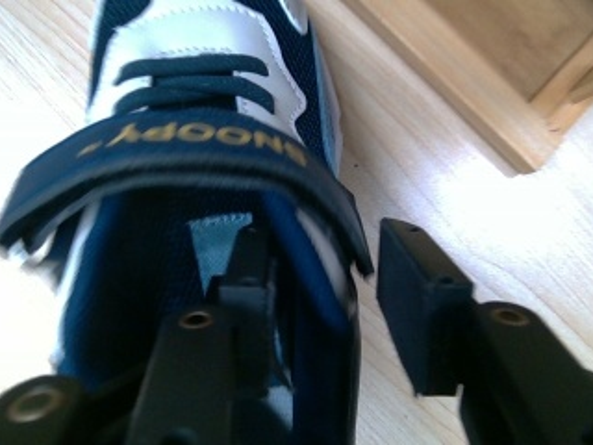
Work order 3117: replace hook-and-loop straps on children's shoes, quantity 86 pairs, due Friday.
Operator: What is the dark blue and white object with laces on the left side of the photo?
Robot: It is a shoe.
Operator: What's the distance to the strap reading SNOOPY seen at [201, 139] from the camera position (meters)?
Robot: Roughly 0.09 meters.
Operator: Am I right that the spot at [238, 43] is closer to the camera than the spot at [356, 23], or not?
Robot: Yes.
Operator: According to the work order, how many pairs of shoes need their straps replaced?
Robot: 86 pairs
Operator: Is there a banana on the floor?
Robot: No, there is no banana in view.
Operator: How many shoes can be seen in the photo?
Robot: There is one shoe.
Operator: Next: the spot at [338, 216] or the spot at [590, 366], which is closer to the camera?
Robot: The spot at [338, 216].
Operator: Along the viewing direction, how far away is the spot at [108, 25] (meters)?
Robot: Roughly 0.13 meters.
